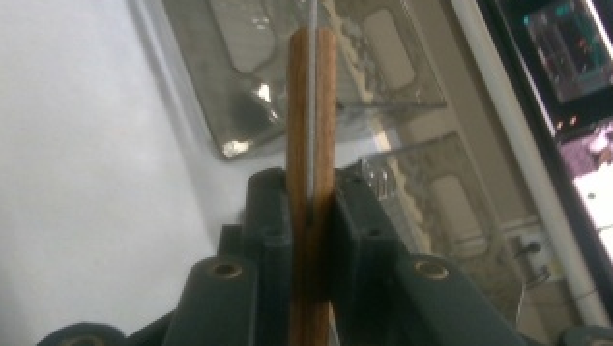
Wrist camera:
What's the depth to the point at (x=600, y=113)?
About 1.572 m from the camera.
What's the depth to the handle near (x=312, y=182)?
About 0.079 m from the camera.
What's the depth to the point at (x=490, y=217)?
About 0.408 m from the camera.
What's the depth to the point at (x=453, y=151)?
About 0.412 m from the camera.
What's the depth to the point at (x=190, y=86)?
About 0.231 m from the camera.
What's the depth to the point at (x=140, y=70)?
About 0.203 m from the camera.
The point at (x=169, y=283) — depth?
Its depth is about 0.176 m.
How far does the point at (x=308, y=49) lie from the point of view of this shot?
Roughly 0.089 m.
